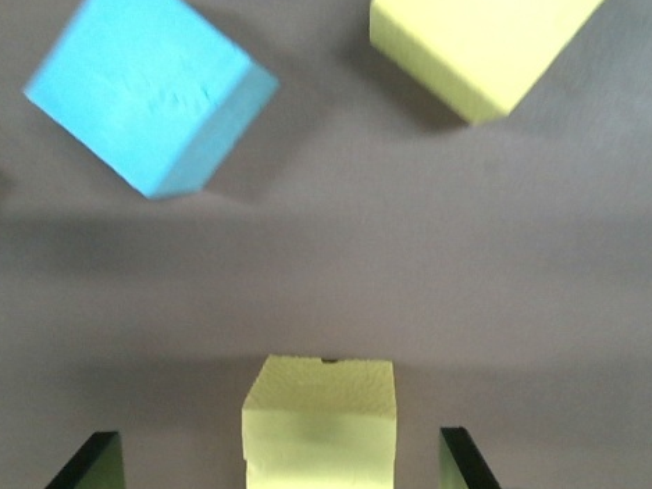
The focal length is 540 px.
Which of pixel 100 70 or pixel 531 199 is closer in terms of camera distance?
pixel 100 70

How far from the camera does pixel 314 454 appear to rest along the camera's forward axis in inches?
7.91

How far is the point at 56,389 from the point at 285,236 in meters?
0.145

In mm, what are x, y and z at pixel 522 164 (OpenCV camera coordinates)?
(86, -35, 236)

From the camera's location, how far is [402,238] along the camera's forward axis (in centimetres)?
24.5

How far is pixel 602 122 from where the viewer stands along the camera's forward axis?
23.1cm

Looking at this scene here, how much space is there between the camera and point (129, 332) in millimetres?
264

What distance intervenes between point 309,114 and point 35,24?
13.5cm

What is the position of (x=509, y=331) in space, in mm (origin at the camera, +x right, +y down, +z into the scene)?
(84, 40, 248)

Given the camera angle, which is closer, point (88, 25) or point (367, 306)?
point (88, 25)

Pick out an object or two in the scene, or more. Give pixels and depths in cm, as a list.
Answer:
- yellow block (321, 452): 20.1 cm

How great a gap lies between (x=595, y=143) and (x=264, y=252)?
6.04 inches

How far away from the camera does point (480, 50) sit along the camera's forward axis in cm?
17.5

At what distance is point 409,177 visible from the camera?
0.241m

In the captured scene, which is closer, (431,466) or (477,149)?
(477,149)

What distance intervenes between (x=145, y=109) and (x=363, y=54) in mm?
99

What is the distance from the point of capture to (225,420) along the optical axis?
0.267m

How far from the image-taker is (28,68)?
0.247 metres
